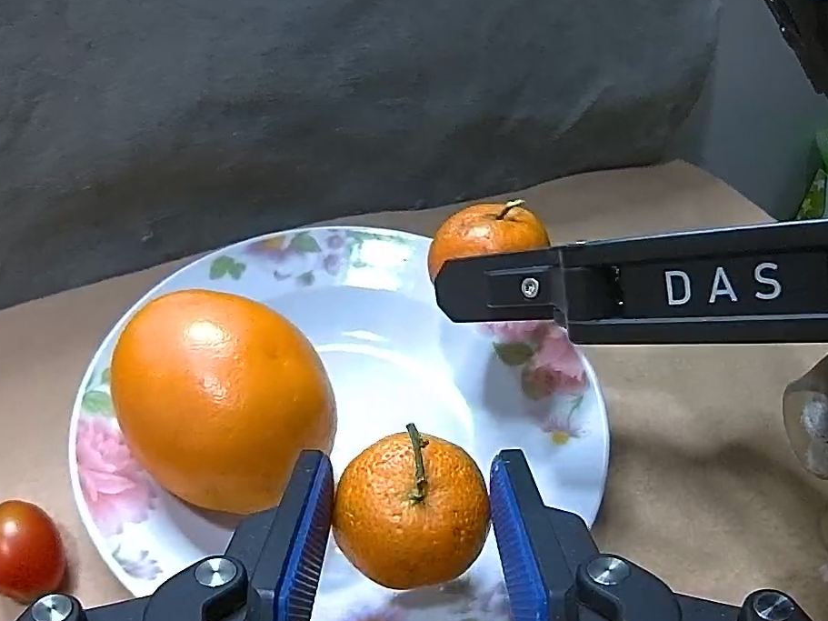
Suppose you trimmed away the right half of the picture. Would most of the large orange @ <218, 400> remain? Yes.
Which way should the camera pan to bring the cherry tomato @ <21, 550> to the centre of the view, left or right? Left.
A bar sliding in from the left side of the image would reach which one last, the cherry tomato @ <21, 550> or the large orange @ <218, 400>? The large orange.
